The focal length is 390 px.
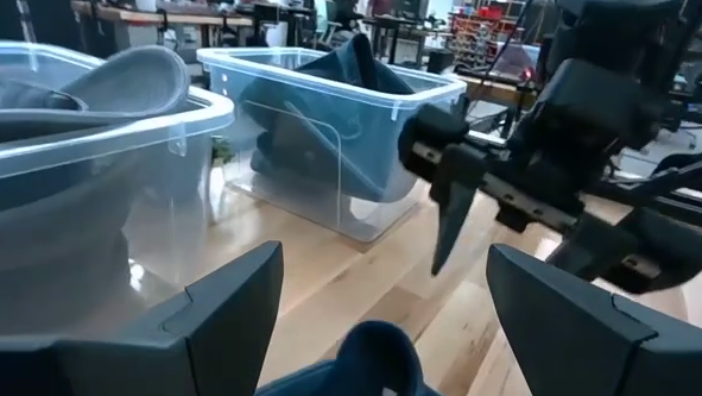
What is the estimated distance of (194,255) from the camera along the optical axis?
29.0 centimetres

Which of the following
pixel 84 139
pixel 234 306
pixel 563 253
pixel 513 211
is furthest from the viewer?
pixel 513 211

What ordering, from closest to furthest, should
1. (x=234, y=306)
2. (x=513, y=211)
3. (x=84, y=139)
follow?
(x=234, y=306) < (x=84, y=139) < (x=513, y=211)

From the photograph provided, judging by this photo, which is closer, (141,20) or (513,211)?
(513,211)

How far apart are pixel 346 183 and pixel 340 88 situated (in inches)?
3.87

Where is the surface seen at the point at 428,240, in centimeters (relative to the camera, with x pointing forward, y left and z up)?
(40.4, -8.2, -4.5)

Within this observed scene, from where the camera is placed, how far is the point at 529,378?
87mm

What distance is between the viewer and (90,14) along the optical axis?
301.5 cm

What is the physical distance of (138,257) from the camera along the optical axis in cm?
26.6

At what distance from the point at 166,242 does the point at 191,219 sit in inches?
0.99

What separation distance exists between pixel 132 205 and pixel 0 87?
7.18 inches

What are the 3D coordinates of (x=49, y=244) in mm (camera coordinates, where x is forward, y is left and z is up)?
(211, 165, -25)

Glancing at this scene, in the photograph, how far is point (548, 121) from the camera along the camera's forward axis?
22.2 cm

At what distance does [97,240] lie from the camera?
0.236 meters

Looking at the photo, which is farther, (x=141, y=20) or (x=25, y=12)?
(x=25, y=12)

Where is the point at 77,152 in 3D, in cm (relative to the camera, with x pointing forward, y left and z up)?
(16.0, 11.3, 1.9)

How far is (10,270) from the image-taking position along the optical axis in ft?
0.688

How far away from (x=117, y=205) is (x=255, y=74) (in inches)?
7.42

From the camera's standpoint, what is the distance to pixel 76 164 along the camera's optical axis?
174 mm

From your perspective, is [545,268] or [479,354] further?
[479,354]

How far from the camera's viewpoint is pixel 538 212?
0.824ft

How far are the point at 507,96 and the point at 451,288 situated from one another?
124.1 centimetres

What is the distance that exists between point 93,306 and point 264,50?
14.11 inches
